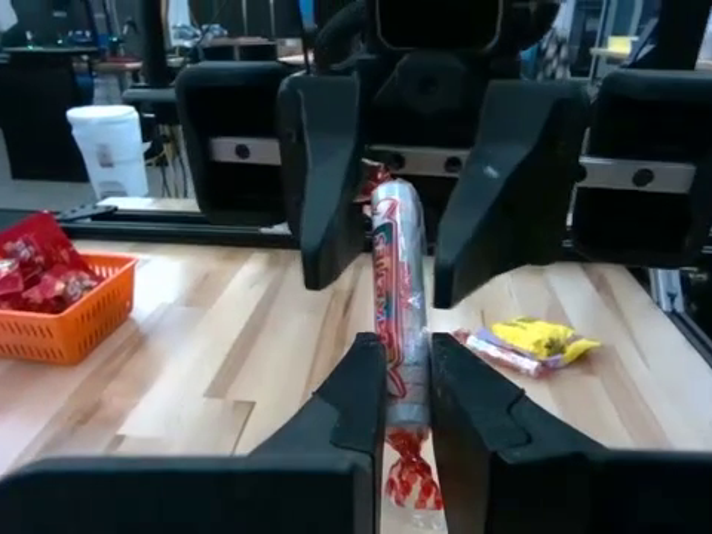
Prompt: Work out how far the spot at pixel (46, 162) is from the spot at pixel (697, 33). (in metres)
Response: Approximately 4.510 metres

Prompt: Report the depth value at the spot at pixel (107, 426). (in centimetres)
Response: Approximately 33.8 centimetres

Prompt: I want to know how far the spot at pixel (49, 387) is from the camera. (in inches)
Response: Approximately 14.8 inches

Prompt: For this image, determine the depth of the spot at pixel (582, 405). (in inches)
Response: Approximately 13.9 inches

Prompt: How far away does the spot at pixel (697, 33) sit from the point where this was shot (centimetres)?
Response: Approximately 45.9 centimetres

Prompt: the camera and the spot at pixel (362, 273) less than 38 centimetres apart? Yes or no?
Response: No

